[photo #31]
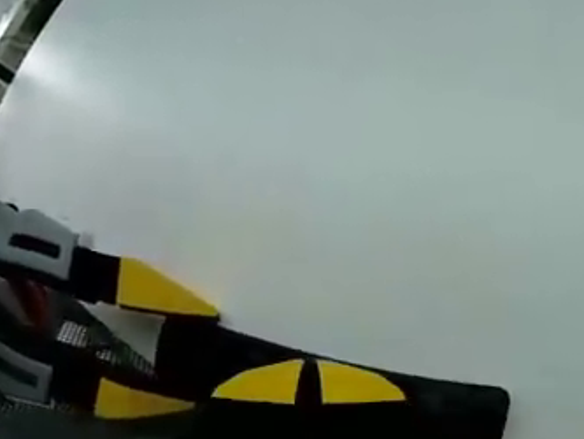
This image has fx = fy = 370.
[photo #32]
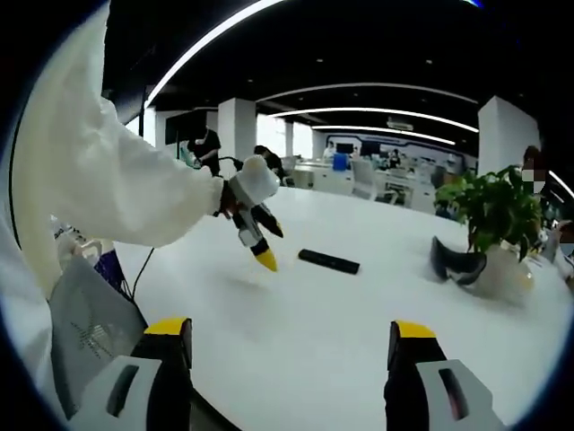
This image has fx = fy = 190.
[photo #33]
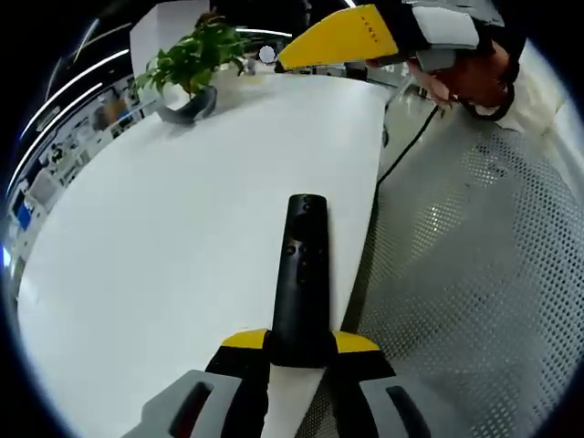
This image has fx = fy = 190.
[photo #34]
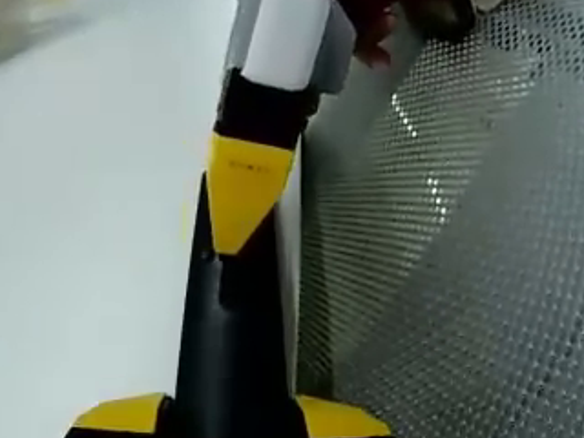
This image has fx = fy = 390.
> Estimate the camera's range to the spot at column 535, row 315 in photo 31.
The spot at column 535, row 315 in photo 31 sits about 109 mm away.
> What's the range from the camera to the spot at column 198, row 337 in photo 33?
It's 115 mm away.
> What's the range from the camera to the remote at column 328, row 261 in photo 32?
I'd say 423 mm.
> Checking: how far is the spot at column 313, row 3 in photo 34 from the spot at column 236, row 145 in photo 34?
Approximately 47 mm.
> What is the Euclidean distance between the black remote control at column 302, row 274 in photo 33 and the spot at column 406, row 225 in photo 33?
Close to 109 mm.
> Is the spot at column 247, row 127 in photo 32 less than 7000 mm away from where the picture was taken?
Yes.
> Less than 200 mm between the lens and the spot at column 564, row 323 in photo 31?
Yes.
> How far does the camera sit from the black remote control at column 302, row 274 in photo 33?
I'd say 127 mm.
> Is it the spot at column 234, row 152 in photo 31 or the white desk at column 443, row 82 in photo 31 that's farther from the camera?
The spot at column 234, row 152 in photo 31 is farther.
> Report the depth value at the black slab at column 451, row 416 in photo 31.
Its depth is about 103 mm.
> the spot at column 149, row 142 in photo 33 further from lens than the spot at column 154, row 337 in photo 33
Yes.
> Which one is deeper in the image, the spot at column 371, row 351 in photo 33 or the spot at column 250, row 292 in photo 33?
I think the spot at column 250, row 292 in photo 33.
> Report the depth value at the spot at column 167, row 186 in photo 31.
Roughly 218 mm.
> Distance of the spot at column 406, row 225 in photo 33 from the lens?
It's 161 mm away.
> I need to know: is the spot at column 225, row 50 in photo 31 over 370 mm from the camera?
No.
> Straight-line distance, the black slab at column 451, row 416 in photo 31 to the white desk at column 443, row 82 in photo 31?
139 mm or so.
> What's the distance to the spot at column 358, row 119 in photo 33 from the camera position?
About 368 mm from the camera.
